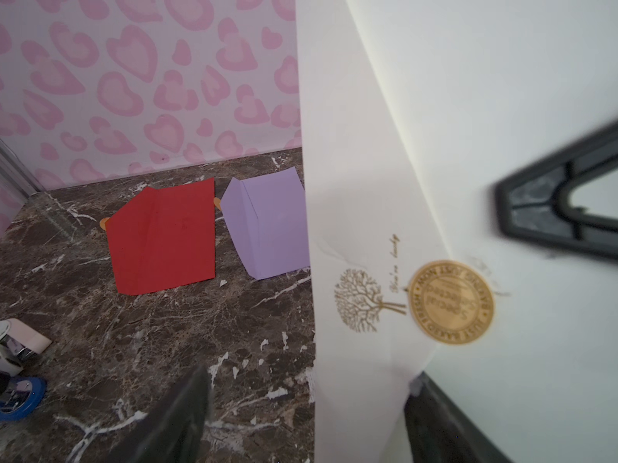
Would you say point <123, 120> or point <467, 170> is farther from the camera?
Point <123, 120>.
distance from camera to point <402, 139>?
Approximately 8.7 centimeters.
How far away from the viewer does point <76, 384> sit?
Approximately 27.9 centimeters.
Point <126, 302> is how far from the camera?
Approximately 33.9 centimeters.
